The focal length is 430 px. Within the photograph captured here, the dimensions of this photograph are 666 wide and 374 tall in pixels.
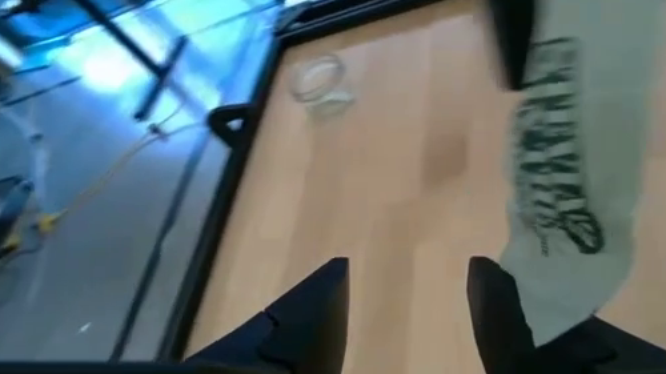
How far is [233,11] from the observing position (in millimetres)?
3052

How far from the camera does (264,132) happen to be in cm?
60.0

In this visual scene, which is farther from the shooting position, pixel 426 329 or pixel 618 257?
pixel 426 329

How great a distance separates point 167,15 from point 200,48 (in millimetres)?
823

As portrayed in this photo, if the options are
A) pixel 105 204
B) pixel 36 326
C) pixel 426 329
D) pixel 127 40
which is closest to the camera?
pixel 426 329

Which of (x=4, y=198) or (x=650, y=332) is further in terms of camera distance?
(x=4, y=198)

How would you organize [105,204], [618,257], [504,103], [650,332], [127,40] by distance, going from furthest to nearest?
[127,40], [105,204], [504,103], [650,332], [618,257]

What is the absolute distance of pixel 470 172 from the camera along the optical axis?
0.406 metres

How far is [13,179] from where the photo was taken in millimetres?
2920

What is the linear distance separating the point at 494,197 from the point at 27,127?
4.138 meters

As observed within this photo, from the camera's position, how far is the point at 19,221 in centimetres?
277.0

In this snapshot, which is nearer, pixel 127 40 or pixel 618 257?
pixel 618 257

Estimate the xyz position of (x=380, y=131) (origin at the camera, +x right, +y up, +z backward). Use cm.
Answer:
(5.5, 6.4, -49.5)

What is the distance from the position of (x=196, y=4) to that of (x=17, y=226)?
1966 mm

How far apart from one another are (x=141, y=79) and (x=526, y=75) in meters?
3.398

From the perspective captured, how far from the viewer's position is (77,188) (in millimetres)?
2670

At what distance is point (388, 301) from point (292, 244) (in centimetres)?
13.4

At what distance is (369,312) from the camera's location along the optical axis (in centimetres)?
37.9

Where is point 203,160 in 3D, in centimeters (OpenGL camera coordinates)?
(-65.0, 13.2, -224.9)

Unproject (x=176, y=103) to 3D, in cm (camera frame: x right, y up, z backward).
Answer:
(-93.9, 50.5, -271.7)

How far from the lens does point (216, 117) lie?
622mm

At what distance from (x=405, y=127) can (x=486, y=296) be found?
1.313ft

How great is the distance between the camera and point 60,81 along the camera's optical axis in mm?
3796
